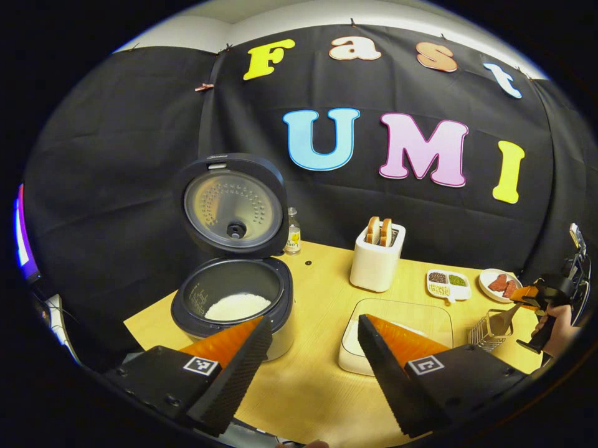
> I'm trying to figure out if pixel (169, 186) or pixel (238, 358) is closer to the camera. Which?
pixel (238, 358)
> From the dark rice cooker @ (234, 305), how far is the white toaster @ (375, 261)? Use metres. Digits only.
0.370
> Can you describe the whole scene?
A wide round view shows a light wooden table with kitchen appliances and some food on it, in front of a black cloth backdrop with colourful letters. Two dark gripper fingers with orange inner parts reach in from the bottom. On the right, a hand holds another dark device.
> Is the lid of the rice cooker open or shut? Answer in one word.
Open
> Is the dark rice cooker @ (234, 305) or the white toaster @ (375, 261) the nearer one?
dark rice cooker
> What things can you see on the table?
There is a rice cooker, a toaster with bread, a bottle, a glass-topped white appliance, a divided dish, a plate of food and a metal grater-like item.
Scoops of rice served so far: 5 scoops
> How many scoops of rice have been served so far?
So far, 5 scoops of rice have been served.
